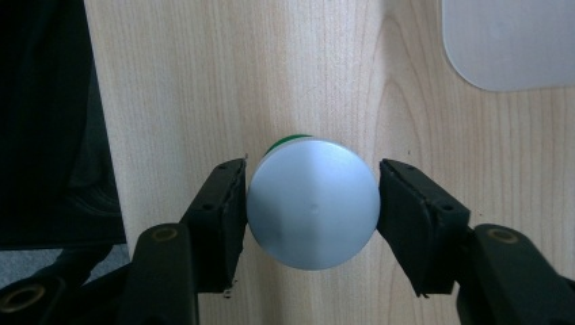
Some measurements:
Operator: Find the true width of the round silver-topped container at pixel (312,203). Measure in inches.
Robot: about 1.5 in
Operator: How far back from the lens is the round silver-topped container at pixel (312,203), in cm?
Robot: about 8.5 cm
